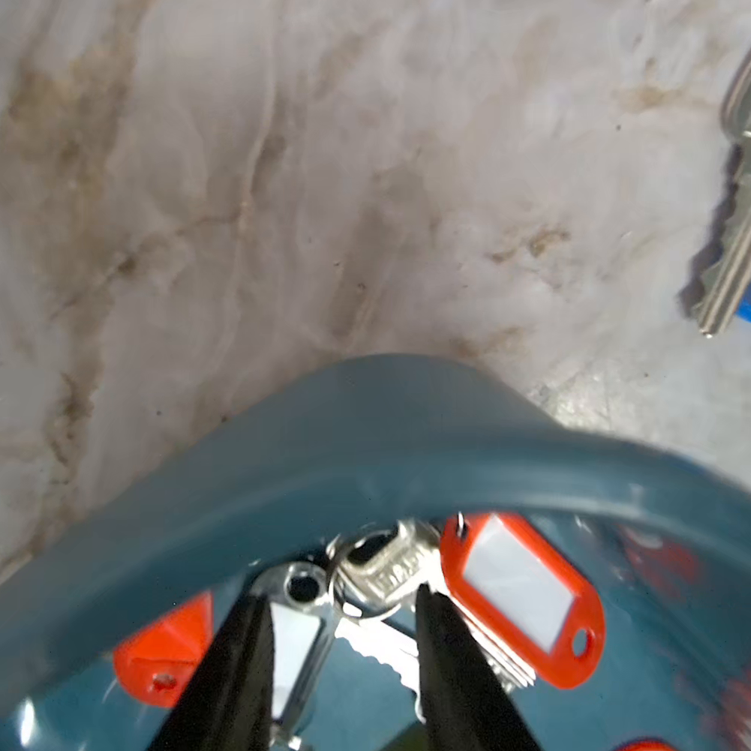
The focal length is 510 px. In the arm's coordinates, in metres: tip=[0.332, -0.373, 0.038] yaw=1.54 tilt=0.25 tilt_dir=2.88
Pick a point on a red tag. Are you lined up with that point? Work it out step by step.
Red tag: pixel (521, 605)
Spot straight below the gripper: (344, 552)
Gap right in the image: about 0.037 m
Gap up in the image: about -0.007 m
Image right, in the arm's axes = (cos(yaw), sin(yaw)) = (cos(1.54), sin(1.54)) = (0.031, 1.000)
Image up, in the arm's axes = (-sin(yaw), cos(yaw)) = (-1.000, 0.031)
Move = gap right * image right + gap up * image up = 0.037 * (0.031, 1.000) + (-0.007) * (-1.000, 0.031) = (0.008, 0.037) m
Goal = tip + move = (0.332, -0.373) + (0.008, 0.037) = (0.340, -0.336) m
Distance to move = sqrt(0.008^2 + 0.037^2) = 0.038 m
Lined up (within 0.02 m)? 0.038 >= 0.02, so no
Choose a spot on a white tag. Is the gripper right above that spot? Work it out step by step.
White tag: pixel (293, 645)
Spot straight below the gripper: (344, 552)
Gap right in the image: about -0.012 m
Gap up in the image: about -0.017 m
Image right, in the arm's axes = (cos(yaw), sin(yaw)) = (cos(1.54), sin(1.54)) = (0.031, 1.000)
Image up, in the arm's axes = (-sin(yaw), cos(yaw)) = (-1.000, 0.031)
Move = gap right * image right + gap up * image up = -0.012 * (0.031, 1.000) + (-0.017) * (-1.000, 0.031) = (0.017, -0.013) m
Goal = tip + move = (0.332, -0.373) + (0.017, -0.013) = (0.349, -0.386) m
Distance to move = sqrt(0.017^2 + (-0.013)^2) = 0.021 m
Lined up (within 0.02 m)? 0.021 >= 0.02, so no
